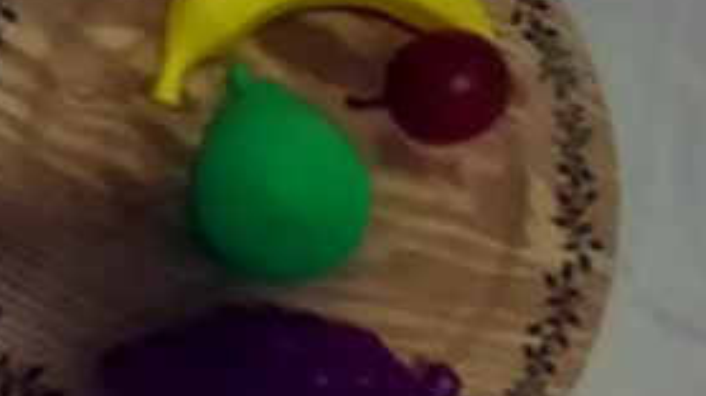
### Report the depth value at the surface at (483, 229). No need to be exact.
42 centimeters.

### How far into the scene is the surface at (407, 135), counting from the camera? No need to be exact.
41 centimeters.

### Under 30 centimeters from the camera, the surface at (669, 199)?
No.

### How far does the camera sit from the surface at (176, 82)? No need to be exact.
37 centimeters.

